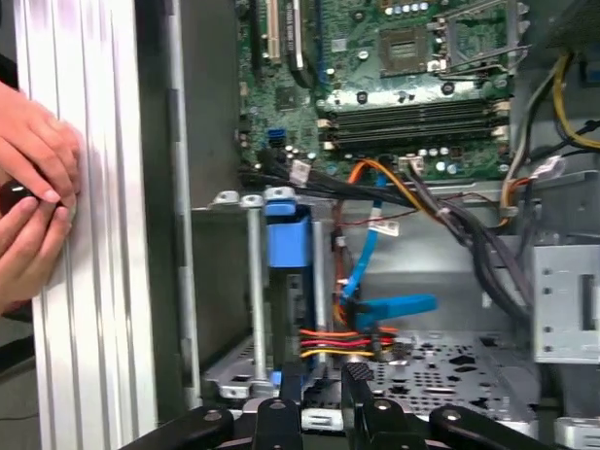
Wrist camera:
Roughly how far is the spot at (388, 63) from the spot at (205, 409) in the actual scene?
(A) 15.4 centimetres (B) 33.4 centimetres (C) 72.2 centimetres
B
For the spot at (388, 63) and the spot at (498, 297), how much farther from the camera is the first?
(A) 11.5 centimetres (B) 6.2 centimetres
A
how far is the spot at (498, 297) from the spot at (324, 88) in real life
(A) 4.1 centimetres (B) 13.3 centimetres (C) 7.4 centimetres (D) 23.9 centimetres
D
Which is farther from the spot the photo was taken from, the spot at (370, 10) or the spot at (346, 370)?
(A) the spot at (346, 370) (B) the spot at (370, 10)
B
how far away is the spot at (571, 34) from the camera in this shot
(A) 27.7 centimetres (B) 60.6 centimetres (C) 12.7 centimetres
A
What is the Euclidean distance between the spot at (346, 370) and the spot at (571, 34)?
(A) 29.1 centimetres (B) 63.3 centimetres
A
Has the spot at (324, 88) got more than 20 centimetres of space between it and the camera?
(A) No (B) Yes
B
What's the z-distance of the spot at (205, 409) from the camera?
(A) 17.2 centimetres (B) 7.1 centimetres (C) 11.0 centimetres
C
